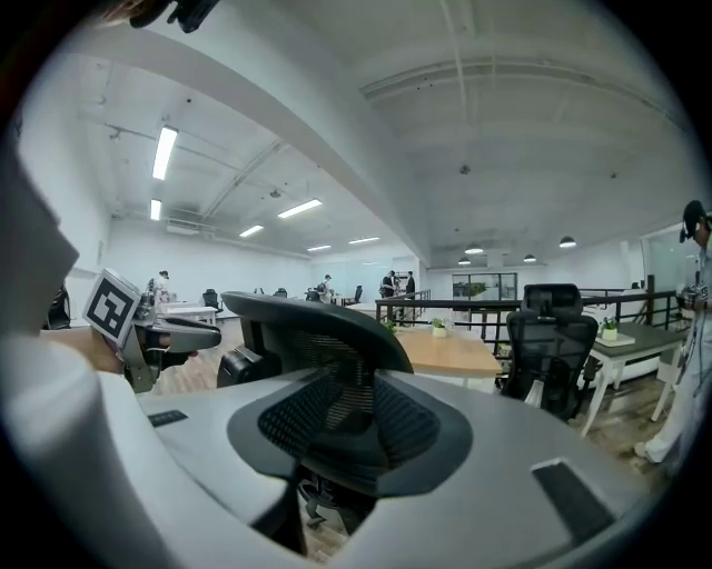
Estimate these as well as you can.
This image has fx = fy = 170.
How much farther from the camera is pixel (285, 268) than pixel (415, 248)?
Pixel (285, 268) sits 2.60 metres further back.
Compute the depth of pixel (231, 191) in camera coordinates.
2.83 metres or so.
How much more distant from the viewpoint is pixel (289, 257) than pixel (404, 209)?
That's about 3.90 metres.
how far away is pixel (435, 187) from the camera in this shot
Close to 3.13 metres.
the depth at pixel (491, 185)?
Roughly 2.68 metres from the viewpoint.
Calculate the distance from pixel (231, 191) to pixel (435, 187).
Straight line: 4.36 metres.
Give the 3D distance separating pixel (404, 209) and pixel (491, 185).
Looks like 2.20 metres.
